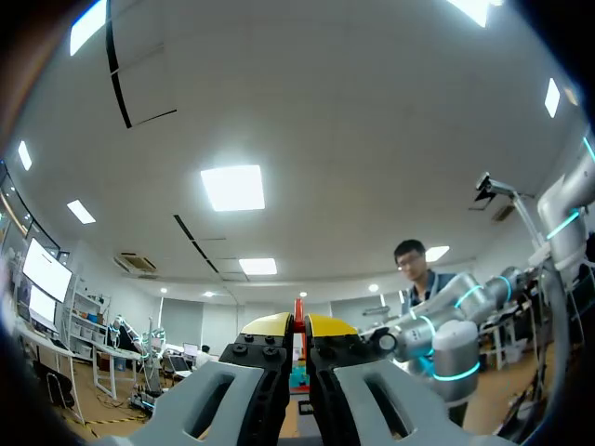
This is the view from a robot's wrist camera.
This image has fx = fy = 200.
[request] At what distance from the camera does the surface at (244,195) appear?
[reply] 1.942 meters from the camera.
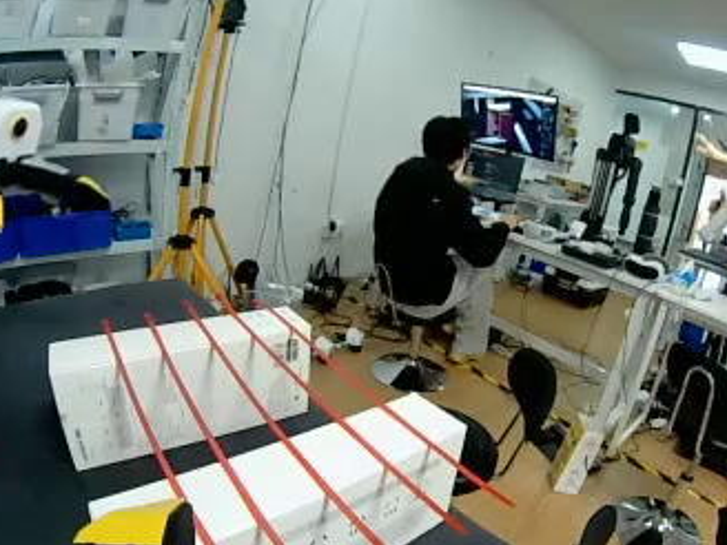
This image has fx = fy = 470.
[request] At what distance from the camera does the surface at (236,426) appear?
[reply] 0.476 meters from the camera.
